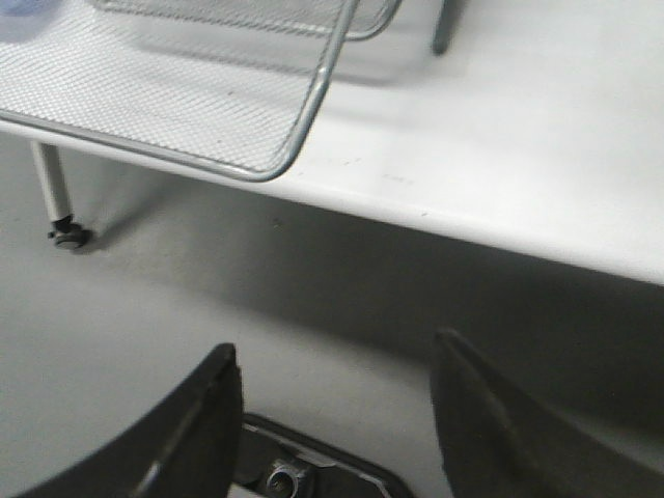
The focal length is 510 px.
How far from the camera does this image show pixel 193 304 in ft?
3.961

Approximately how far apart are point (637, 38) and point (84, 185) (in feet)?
4.447

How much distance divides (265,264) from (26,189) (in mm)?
753

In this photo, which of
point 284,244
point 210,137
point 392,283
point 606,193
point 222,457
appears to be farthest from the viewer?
point 284,244

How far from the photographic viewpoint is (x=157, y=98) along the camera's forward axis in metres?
0.402

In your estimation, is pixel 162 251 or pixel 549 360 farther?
pixel 162 251

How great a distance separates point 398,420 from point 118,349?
0.679 meters

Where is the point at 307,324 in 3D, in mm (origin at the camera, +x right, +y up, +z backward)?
(-46, -191, -1117)

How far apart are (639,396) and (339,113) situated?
0.851 metres

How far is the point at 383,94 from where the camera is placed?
356mm

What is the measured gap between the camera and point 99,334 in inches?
49.16

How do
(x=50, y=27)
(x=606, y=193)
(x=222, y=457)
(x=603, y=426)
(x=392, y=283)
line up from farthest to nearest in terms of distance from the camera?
(x=392, y=283) → (x=603, y=426) → (x=50, y=27) → (x=606, y=193) → (x=222, y=457)

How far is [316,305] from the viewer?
1.122 metres

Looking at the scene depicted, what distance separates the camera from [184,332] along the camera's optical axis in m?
1.194

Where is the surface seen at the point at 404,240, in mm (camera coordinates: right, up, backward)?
(163, -7, -1102)

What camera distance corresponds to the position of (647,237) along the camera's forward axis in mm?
292

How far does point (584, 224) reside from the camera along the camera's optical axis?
0.302 metres

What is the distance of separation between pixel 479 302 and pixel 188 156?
0.878 m

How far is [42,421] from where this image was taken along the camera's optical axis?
1218 mm

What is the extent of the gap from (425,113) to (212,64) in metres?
0.172

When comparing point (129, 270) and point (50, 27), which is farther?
point (129, 270)

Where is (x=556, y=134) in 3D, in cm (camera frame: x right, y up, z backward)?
(14.1, 6.4, -32.0)

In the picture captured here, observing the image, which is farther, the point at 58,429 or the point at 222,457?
the point at 58,429
